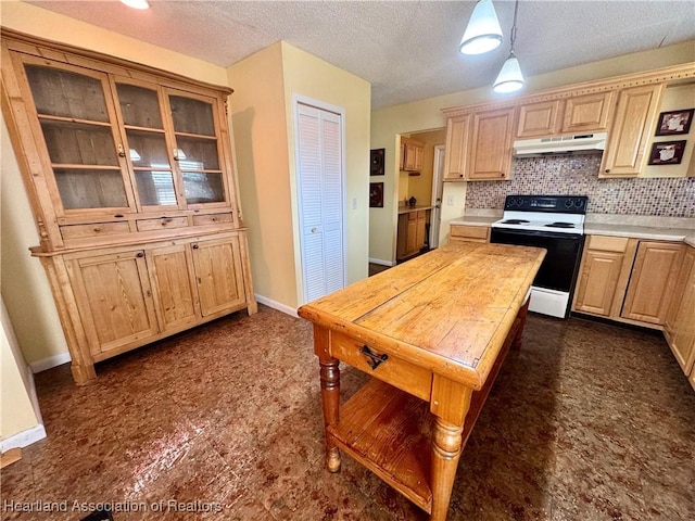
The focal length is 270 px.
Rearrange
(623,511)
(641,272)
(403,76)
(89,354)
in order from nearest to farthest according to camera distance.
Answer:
(623,511) → (89,354) → (641,272) → (403,76)

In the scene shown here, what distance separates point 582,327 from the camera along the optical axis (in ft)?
8.66

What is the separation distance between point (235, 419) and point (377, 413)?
0.88 meters

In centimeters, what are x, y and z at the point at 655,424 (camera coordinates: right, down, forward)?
(174, 93, 155)

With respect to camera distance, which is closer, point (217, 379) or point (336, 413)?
point (336, 413)

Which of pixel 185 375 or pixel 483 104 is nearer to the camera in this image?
pixel 185 375

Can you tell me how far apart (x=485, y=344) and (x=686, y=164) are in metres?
3.28

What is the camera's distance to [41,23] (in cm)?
188

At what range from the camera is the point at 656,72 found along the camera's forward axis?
2271mm

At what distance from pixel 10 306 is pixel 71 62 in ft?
5.61

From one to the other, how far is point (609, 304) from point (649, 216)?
0.97 m

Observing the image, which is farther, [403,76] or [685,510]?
[403,76]

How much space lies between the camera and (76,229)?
183 cm

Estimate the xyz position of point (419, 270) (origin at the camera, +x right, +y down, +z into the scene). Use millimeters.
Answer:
(396, 57, 1506)

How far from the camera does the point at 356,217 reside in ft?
11.3

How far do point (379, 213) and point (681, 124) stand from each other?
329 cm

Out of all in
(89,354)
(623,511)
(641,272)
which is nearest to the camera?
(623,511)

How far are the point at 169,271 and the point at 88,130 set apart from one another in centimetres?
116

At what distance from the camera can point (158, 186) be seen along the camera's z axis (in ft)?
7.47

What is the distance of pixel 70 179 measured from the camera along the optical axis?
1943 mm

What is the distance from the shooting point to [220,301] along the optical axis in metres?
2.64

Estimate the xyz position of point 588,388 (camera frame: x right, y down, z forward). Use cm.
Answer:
(162, 86, 184)

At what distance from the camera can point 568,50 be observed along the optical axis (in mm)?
2484
